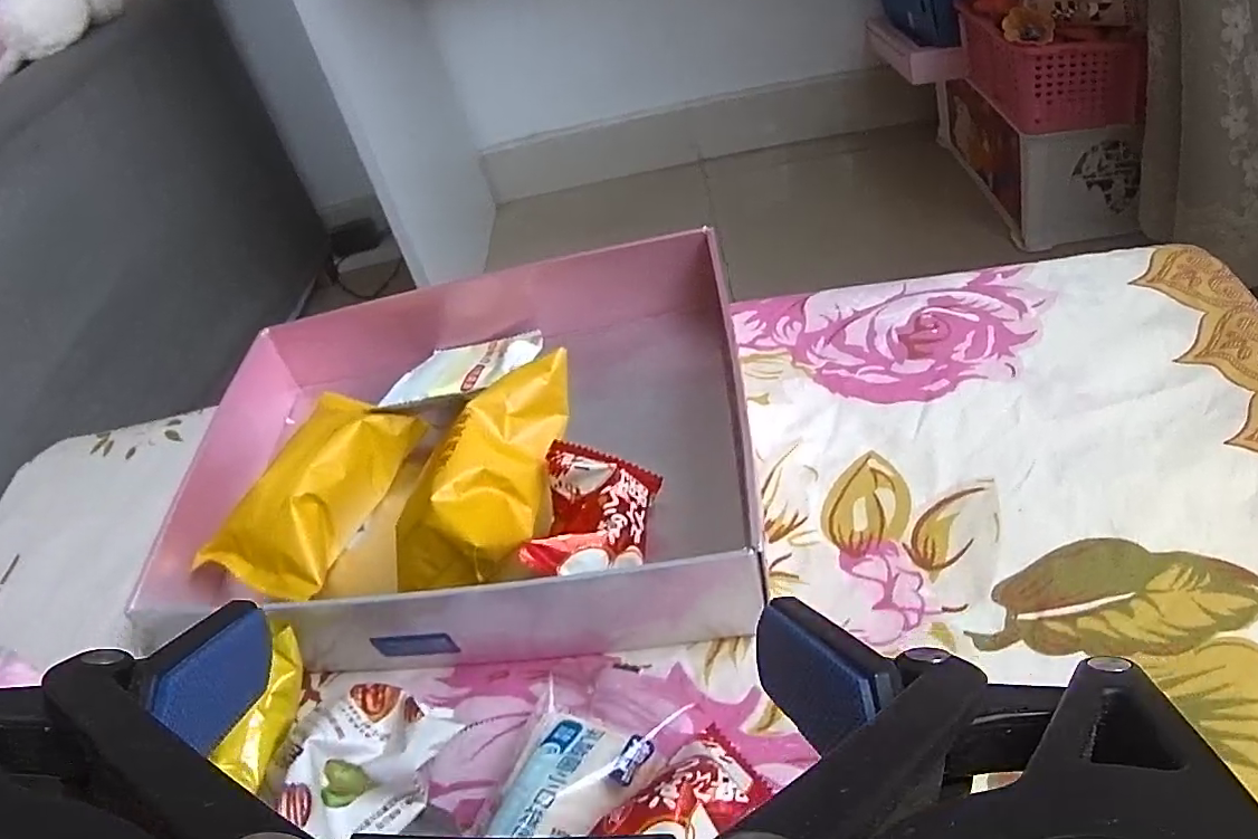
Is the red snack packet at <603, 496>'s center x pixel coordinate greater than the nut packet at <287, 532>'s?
yes
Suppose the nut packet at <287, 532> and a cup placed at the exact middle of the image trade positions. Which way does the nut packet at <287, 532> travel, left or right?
right
